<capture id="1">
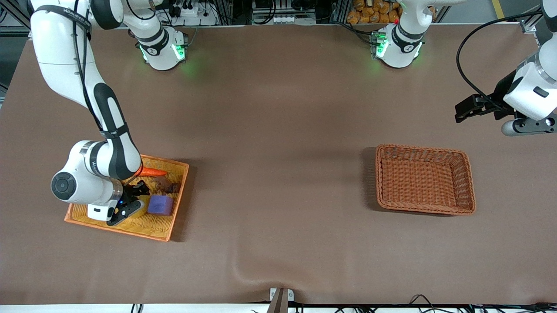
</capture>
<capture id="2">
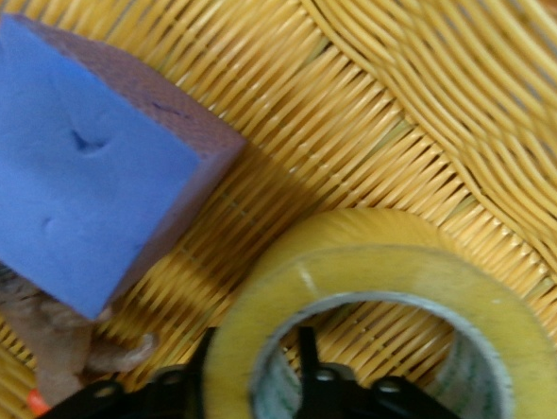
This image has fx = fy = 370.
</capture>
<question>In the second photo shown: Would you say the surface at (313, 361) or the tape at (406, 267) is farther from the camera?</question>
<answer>the surface at (313, 361)</answer>
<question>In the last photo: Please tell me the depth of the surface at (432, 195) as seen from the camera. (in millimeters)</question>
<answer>139 mm</answer>
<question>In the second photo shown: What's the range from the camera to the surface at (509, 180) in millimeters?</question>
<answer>117 mm</answer>
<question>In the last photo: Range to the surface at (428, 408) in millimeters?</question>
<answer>97 mm</answer>
